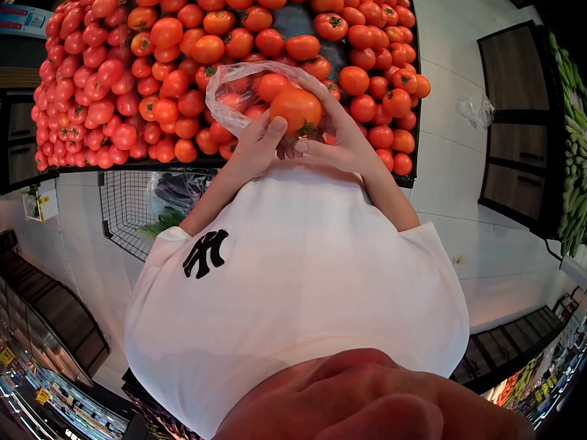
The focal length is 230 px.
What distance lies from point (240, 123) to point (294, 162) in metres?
0.111

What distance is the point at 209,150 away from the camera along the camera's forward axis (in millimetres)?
499

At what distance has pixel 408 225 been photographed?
391 millimetres

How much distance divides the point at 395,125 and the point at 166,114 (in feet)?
1.887

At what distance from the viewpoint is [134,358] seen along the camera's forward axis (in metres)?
0.149

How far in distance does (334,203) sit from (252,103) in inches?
11.67

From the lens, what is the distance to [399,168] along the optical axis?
538 millimetres

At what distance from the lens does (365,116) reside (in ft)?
1.488

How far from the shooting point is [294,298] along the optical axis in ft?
0.644

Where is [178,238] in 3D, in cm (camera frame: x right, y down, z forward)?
(-19.1, 3.2, 34.1)

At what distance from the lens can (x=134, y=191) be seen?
103.9 centimetres

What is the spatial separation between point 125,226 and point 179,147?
0.887m

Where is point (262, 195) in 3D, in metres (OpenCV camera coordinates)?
(-0.041, -0.032, 0.296)

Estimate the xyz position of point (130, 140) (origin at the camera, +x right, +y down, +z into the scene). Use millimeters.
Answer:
(-429, -215, 458)

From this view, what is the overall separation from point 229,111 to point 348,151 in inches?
8.55

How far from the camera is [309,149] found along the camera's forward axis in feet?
0.904

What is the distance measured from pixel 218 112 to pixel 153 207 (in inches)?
39.13

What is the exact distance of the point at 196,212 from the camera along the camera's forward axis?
35.9cm
